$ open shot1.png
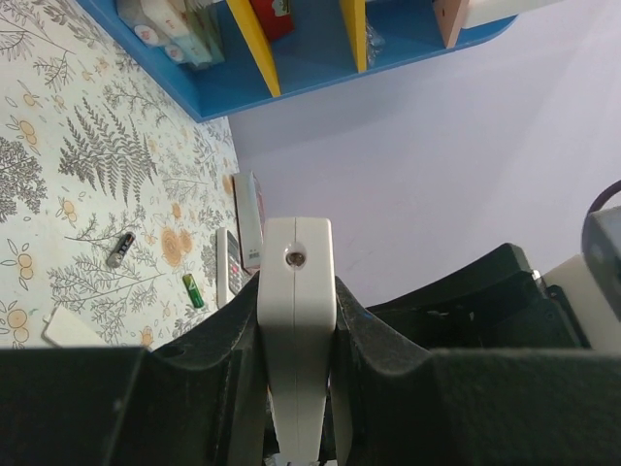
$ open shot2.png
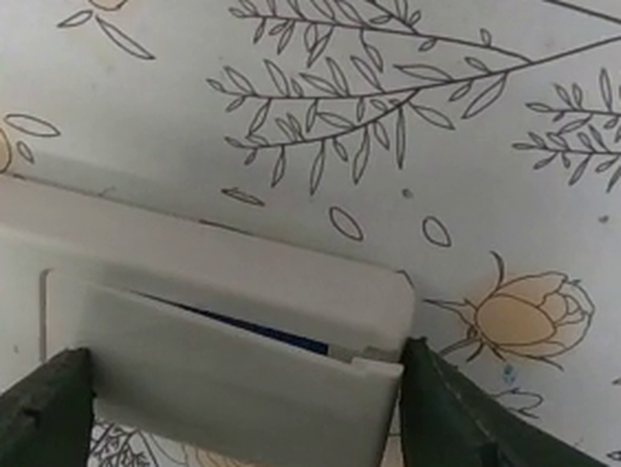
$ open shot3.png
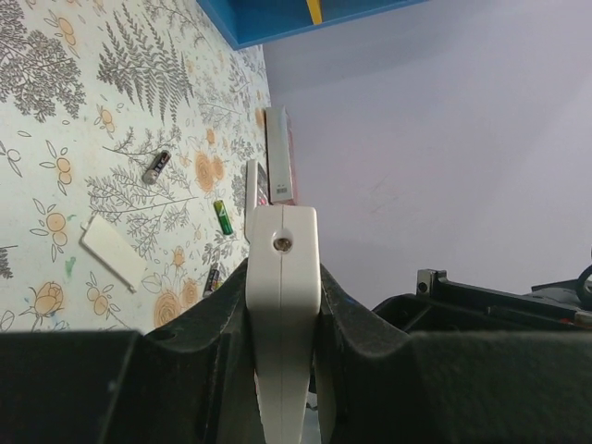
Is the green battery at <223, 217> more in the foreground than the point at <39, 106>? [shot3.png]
No

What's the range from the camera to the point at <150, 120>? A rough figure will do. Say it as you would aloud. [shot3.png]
Thirty-two centimetres

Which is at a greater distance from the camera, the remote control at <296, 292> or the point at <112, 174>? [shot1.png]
The point at <112, 174>

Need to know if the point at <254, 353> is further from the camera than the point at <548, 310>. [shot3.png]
No

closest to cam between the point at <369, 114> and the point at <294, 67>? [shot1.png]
The point at <294, 67>

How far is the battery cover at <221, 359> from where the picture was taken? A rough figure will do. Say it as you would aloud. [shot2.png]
Fourteen centimetres

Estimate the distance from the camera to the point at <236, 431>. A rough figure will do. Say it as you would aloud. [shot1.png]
Seven centimetres

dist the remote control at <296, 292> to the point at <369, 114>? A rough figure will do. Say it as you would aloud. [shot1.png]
Seventy-nine centimetres

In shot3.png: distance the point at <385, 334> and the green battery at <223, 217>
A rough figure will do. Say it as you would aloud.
Thirty-seven centimetres

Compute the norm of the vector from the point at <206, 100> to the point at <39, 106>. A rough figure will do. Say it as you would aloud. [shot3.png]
Twenty-five centimetres

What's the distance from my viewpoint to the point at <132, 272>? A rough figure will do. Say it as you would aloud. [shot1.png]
Thirty-five centimetres

